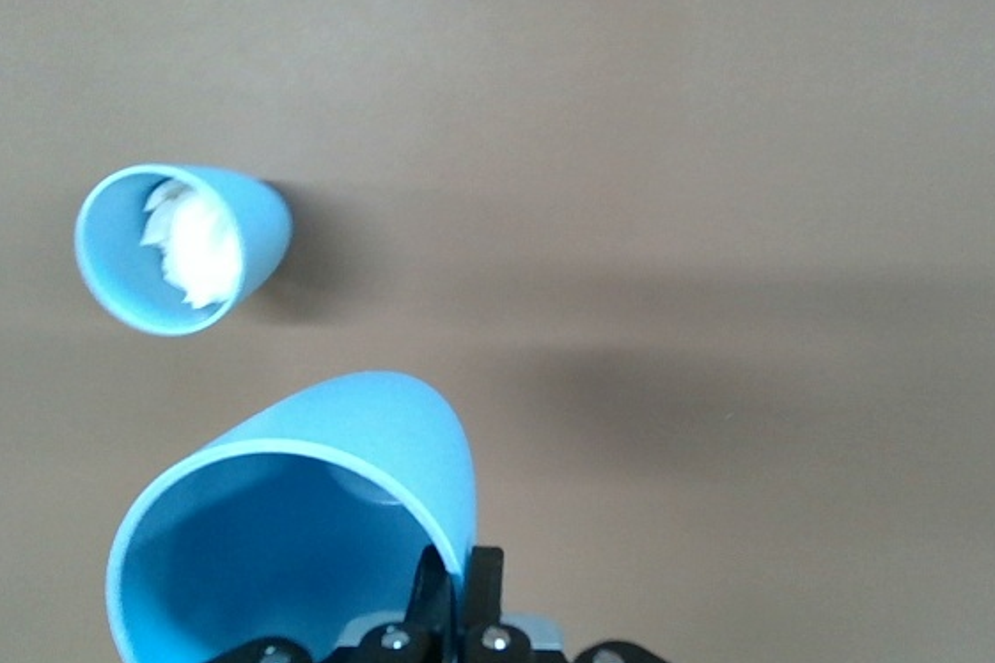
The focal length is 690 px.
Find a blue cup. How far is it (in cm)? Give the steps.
Position in the image: (123, 273)
Endpoints: (75, 249), (286, 249)
Size in pixels = 286 - 75 = 211 px
True size: about 10.4 cm
Distance = focal length * true size / size in pixels = 690 * 10.4 / 211 = 34.0 cm
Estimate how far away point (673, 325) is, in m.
0.427
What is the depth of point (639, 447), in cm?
45.2
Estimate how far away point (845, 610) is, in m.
0.484
